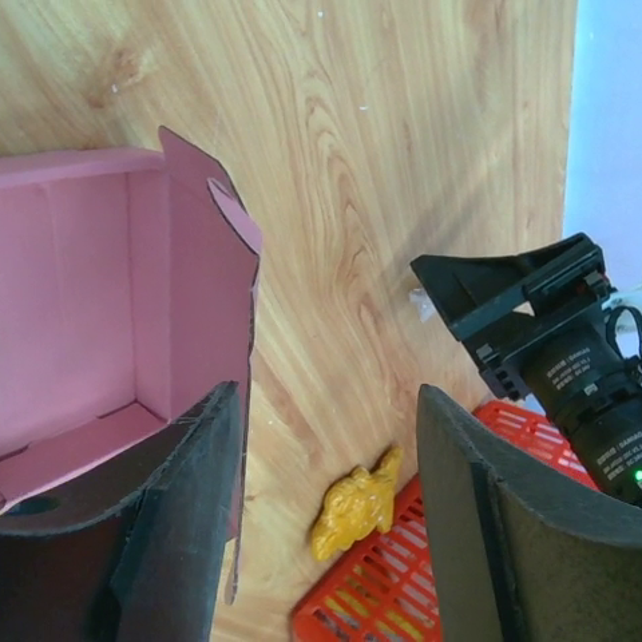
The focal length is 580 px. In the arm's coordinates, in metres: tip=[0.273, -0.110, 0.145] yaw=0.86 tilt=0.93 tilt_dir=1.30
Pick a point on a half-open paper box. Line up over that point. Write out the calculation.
Half-open paper box: at (91, 246)
Spot straight below the gripper: (52, 249)
Gap right in the image ≈ 0.016 m
Gap up in the image ≈ -0.003 m
Image right, in the arm's axes = (cos(yaw), sin(yaw)) = (cos(0.86), sin(0.86)) = (0.652, 0.758)
Image up, in the arm's axes = (-sin(yaw), cos(yaw)) = (-0.758, 0.652)
Move = gap right * image right + gap up * image up = 0.016 * (0.652, 0.758) + (-0.003) * (-0.758, 0.652) = (0.013, 0.010) m
Target = tip + move = (0.273, -0.110) + (0.013, 0.010) = (0.286, -0.100) m
Length of the move = sqrt(0.013^2 + 0.010^2) = 0.016 m
Lined up already (within 0.02 m)? 0.016 < 0.02, so yes
